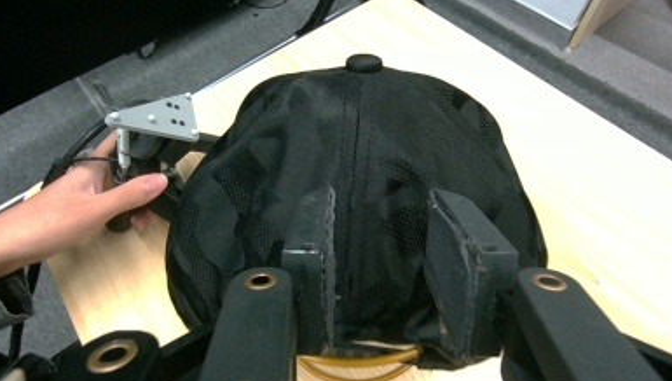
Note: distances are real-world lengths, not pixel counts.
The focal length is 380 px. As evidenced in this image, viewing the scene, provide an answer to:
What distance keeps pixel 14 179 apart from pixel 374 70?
1.460m

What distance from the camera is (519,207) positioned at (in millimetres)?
151

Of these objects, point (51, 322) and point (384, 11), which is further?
point (51, 322)

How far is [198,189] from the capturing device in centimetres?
15.9

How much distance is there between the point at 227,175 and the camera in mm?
151

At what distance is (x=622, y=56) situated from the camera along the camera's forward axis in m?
1.335

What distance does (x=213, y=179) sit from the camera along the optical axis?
0.154 m

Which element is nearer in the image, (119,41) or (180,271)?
(180,271)

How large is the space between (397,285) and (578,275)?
322mm

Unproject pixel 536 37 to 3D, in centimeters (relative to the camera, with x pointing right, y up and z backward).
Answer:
(76.0, 57.8, -141.0)

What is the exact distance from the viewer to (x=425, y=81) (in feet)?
0.535

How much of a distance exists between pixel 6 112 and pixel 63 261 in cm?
132.7

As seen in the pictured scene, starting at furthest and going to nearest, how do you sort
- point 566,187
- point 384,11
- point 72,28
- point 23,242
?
point 72,28 → point 384,11 → point 566,187 → point 23,242

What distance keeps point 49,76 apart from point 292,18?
2.886ft

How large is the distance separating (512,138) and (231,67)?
47.85 inches

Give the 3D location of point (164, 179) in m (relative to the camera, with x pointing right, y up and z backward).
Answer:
(-0.147, 0.010, -0.332)

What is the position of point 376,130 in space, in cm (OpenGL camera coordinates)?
(1.4, 2.1, -13.4)

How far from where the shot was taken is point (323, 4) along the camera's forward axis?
1.476 meters

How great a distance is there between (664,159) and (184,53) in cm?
151.4

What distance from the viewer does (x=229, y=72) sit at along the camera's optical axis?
1415 mm

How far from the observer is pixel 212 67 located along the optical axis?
143.5 cm

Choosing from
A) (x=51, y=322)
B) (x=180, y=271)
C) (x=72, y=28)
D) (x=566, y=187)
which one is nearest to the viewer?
(x=180, y=271)

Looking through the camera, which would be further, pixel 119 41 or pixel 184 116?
pixel 119 41
